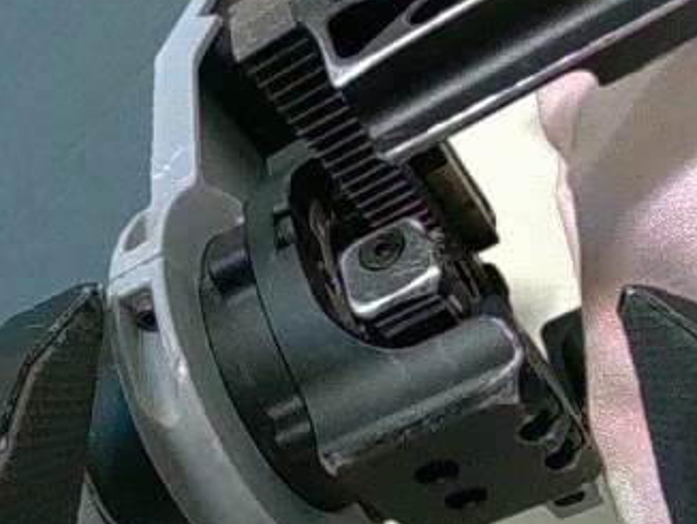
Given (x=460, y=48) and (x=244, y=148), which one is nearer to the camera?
(x=460, y=48)

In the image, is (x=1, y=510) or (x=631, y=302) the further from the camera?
(x=631, y=302)

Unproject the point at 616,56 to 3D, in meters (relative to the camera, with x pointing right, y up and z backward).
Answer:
(0.029, 0.022, -0.092)

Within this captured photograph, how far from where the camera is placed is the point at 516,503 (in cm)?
12.1

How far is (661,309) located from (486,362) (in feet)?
0.068

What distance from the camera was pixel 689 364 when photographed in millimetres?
95

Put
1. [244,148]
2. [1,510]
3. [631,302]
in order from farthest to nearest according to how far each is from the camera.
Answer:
[244,148]
[631,302]
[1,510]

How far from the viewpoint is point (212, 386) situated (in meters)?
0.111

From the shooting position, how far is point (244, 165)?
0.143 metres

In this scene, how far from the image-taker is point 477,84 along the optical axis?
9.2 cm

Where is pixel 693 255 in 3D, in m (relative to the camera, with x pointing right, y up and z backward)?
(0.046, 0.001, -0.116)

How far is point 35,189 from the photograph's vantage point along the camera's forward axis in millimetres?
639

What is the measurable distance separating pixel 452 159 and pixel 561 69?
5.1 cm

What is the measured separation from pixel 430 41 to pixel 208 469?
59mm

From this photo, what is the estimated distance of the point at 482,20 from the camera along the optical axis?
89mm

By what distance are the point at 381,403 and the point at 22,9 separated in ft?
2.022

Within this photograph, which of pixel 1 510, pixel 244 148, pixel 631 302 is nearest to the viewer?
pixel 1 510

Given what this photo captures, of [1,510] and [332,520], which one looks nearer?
[1,510]

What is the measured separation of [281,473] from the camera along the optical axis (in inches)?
4.52

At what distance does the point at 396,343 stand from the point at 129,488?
0.043m

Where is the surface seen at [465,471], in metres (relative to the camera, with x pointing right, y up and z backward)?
(0.015, -0.027, -0.113)

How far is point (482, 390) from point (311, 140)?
39 mm

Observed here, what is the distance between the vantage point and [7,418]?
8.0cm
